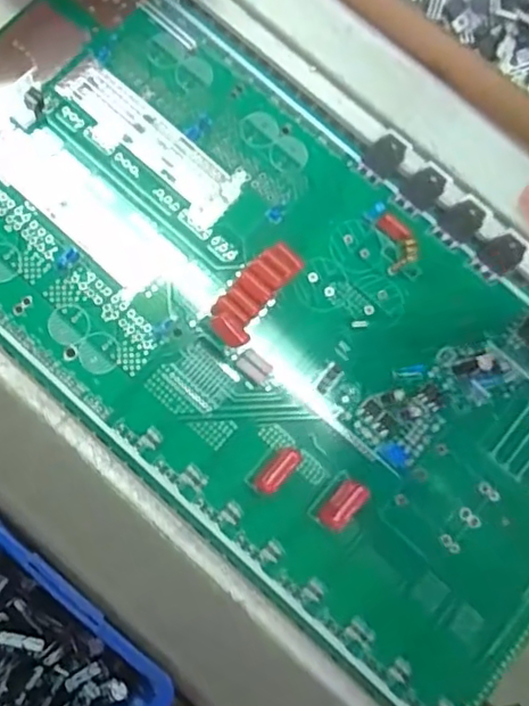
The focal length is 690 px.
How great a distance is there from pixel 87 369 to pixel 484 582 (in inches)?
7.52

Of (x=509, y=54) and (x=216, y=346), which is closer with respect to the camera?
(x=216, y=346)

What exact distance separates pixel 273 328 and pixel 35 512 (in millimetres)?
131

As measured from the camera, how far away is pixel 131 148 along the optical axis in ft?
1.037

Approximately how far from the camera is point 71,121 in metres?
0.310

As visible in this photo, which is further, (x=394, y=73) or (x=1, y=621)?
(x=394, y=73)

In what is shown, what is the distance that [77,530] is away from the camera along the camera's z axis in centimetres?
27.0

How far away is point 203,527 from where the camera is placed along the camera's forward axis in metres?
0.293

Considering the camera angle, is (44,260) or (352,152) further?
(352,152)

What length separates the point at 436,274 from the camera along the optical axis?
338 millimetres

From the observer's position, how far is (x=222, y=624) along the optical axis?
280 mm

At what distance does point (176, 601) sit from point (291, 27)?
266mm

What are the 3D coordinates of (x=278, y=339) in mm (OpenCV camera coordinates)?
(4, -6, 315)

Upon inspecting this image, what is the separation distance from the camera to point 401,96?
0.336m

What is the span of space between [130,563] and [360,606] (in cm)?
9.9

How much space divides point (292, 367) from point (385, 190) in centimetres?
9.8

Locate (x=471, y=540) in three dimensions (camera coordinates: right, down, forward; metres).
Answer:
(0.085, 0.079, 0.318)

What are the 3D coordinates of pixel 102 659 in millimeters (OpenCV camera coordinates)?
(-71, 131, 292)

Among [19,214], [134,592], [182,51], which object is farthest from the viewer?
[182,51]

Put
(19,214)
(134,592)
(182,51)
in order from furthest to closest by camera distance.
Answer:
(182,51)
(19,214)
(134,592)

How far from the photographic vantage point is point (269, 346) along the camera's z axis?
31.3 centimetres

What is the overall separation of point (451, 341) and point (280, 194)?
0.103 meters

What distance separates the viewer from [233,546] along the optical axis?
0.294 meters
